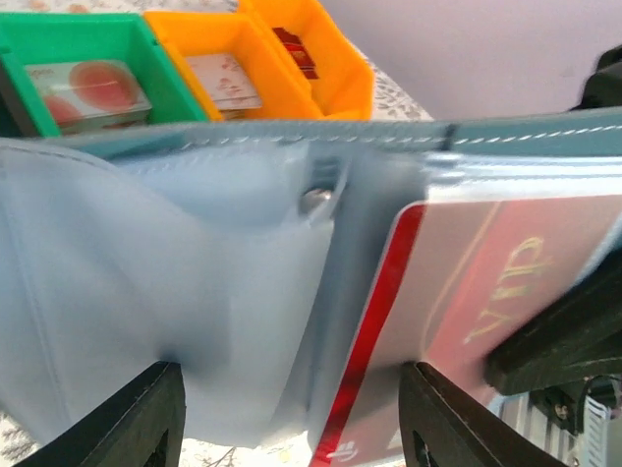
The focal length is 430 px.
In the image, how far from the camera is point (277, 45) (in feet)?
1.397

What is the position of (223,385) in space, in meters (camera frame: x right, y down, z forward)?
(-0.021, 0.036, 0.099)

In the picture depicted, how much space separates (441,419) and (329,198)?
1.63 inches

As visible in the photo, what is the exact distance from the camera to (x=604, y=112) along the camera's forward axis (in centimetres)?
7.6

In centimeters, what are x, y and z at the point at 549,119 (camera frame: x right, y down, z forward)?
(4.0, -1.9, 7.4)

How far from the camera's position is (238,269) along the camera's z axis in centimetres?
7.9

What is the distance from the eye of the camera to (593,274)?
0.327ft

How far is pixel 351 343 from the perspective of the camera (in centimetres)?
8.7

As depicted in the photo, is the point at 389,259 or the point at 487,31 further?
the point at 487,31

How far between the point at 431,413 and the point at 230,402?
50mm

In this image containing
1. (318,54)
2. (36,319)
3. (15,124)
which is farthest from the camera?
(318,54)

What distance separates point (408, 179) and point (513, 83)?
0.713 meters

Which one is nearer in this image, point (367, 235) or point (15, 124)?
point (367, 235)

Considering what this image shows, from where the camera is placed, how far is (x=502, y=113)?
27.98 inches

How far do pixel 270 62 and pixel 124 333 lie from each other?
14.91 inches

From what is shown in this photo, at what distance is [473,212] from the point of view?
74 mm

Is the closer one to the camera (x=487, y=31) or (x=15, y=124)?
(x=15, y=124)

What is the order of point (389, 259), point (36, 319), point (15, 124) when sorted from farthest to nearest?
point (15, 124)
point (36, 319)
point (389, 259)

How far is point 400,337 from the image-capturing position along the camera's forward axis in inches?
3.47

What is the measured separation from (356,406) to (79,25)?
0.354 meters

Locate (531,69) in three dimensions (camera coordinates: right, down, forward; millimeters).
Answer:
(331, -247, 655)

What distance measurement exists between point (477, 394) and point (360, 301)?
55 mm

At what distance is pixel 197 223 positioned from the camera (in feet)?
0.241
